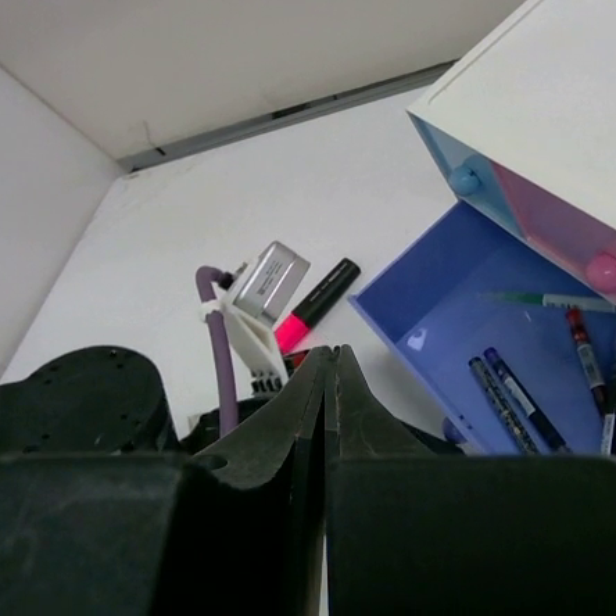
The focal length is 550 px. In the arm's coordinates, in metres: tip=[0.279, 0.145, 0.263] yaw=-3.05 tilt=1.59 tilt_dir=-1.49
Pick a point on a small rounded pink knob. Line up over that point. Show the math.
Small rounded pink knob: pixel (606, 275)
Where the gripper would land: (453, 468)
Gap right in the picture ≈ 0.075 m
Gap up in the picture ≈ 0.085 m
Picture right, in the arm's axes = (cos(yaw), sin(yaw)) = (cos(-3.05), sin(-3.05)) = (-0.996, -0.091)
Picture up, in the arm's axes = (-sin(yaw), cos(yaw)) = (0.091, -0.996)
Move = gap right * picture right + gap up * picture up = 0.075 * (-0.996, -0.091) + 0.085 * (0.091, -0.996) = (-0.067, -0.091) m
New position = tip + move = (0.279, 0.145) + (-0.067, -0.091) = (0.212, 0.054) m
Distance to move = sqrt((-0.067)^2 + (-0.091)^2) = 0.113 m
Already lined up (within 0.02 m)? 0.113 >= 0.02, so no
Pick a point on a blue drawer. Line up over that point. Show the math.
Blue drawer: pixel (428, 304)
Where the gripper would land: (453, 468)
Gap right in the picture ≈ -0.049 m
Gap up in the picture ≈ 0.191 m
Picture right, in the arm's axes = (cos(yaw), sin(yaw)) = (cos(-3.05), sin(-3.05)) = (-0.996, -0.091)
Picture up, in the arm's axes = (-sin(yaw), cos(yaw)) = (0.091, -0.996)
Move = gap right * picture right + gap up * picture up = -0.049 * (-0.996, -0.091) + 0.191 * (0.091, -0.996) = (0.066, -0.186) m
New position = tip + move = (0.279, 0.145) + (0.066, -0.186) = (0.345, -0.041) m
Distance to move = sqrt(0.066^2 + (-0.186)^2) = 0.197 m
Already lined up (within 0.02 m)? 0.197 >= 0.02, so no
